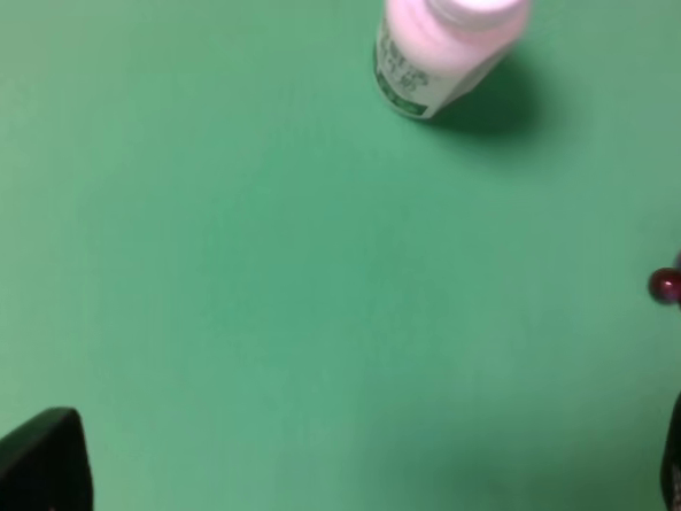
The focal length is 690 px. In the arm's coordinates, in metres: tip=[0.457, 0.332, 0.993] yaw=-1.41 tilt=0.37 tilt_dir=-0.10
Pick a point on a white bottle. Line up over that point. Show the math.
White bottle: at (438, 46)
Spot straight below the gripper: (306, 313)
Error right in the image ≈ 0.046 m
Error up in the image ≈ 0.111 m
Image right, in the arm's axes = (cos(yaw), sin(yaw)) = (cos(-1.41), sin(-1.41)) = (0.160, -0.987)
Image up, in the arm's axes = (-sin(yaw), cos(yaw)) = (0.987, 0.160)
Move = error right * image right + error up * image up = 0.046 * (0.160, -0.987) + 0.111 * (0.987, 0.160) = (0.117, -0.028) m
Target = tip + move = (0.457, 0.332) + (0.117, -0.028) = (0.574, 0.304) m
Distance to move = sqrt(0.117^2 + (-0.028)^2) = 0.120 m
Lined up before moving (within 0.02 m)? 0.120 >= 0.02, so no
